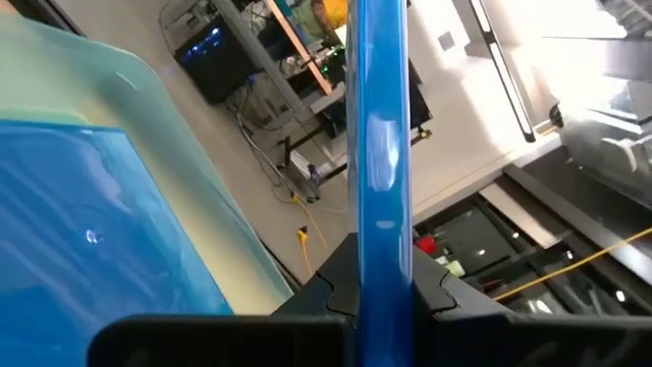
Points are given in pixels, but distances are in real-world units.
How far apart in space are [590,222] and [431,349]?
4694 mm

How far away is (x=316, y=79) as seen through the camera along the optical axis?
116.47 inches

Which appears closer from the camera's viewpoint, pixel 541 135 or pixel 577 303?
pixel 577 303

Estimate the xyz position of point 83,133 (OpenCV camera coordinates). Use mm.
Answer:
(-185, -41, 246)

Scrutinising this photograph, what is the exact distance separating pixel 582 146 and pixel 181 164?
4.694m

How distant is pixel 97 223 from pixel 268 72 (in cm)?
276.3

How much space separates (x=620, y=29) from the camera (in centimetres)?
244.4

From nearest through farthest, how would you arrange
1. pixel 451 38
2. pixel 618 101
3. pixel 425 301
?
pixel 425 301
pixel 618 101
pixel 451 38

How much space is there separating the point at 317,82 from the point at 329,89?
316mm

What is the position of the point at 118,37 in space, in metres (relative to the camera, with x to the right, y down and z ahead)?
(-1.299, -0.925, 2.015)

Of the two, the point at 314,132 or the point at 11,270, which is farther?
the point at 314,132

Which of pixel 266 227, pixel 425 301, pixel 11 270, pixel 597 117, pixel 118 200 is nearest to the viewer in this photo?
pixel 425 301

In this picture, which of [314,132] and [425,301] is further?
[314,132]

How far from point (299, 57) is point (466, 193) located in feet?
10.592

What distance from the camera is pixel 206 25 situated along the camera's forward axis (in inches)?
103.53

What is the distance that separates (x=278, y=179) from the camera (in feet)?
10.347

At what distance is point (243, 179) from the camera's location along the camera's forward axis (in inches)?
100.18

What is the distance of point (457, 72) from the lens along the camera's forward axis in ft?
13.176

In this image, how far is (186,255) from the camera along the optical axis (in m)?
0.271

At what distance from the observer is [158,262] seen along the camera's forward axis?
0.243 m

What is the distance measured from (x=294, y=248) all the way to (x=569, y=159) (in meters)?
3.899

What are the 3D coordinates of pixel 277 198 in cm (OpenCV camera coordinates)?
(-45.3, 10.0, 292.5)

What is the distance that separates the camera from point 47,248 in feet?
0.597
